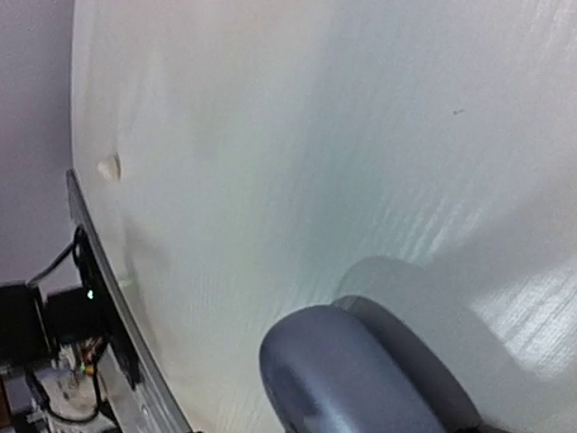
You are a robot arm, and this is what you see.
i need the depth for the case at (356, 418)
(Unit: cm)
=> Along the camera's viewing axis, the case at (356, 418) is 8 centimeters out.
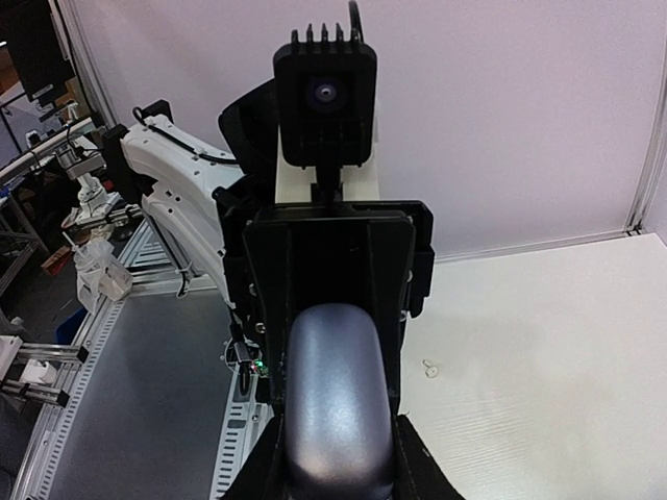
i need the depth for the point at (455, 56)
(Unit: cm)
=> Along the camera's viewing axis, the point at (455, 56) is 46 centimeters out.
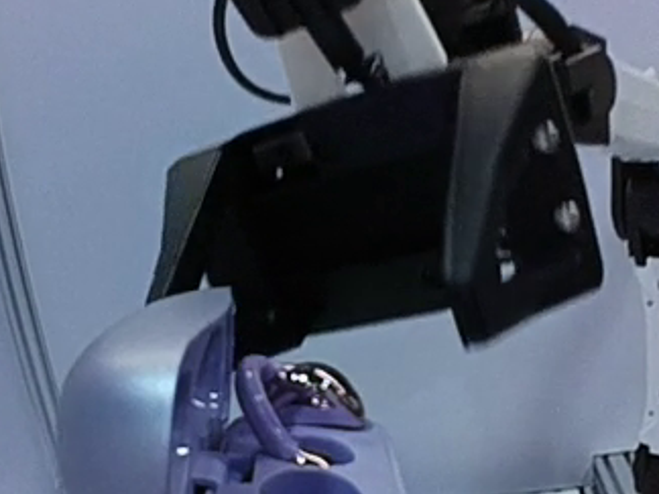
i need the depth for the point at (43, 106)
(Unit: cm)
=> Along the camera's viewing axis, the point at (43, 106) is 83 centimeters out.
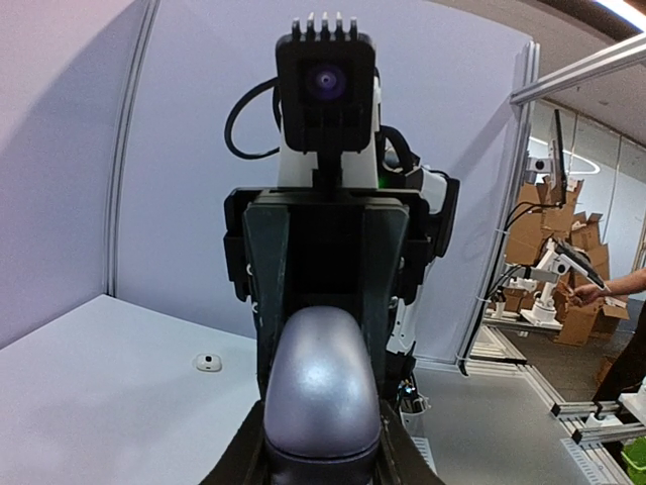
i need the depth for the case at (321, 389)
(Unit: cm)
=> Along the camera's viewing axis, the case at (321, 389) is 7 centimeters out.
